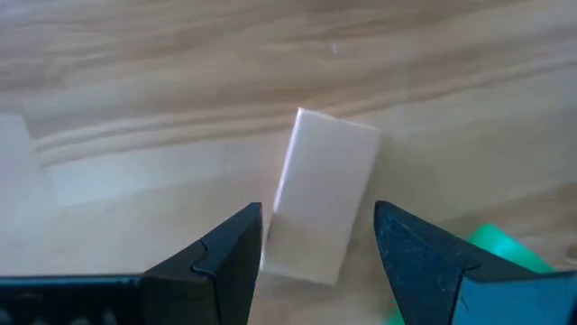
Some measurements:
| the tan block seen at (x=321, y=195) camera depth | 4.3 in |
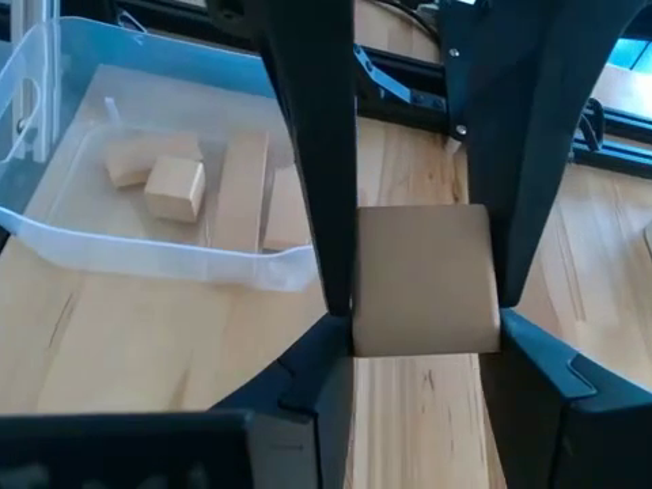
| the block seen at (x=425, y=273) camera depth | 3.4 in |
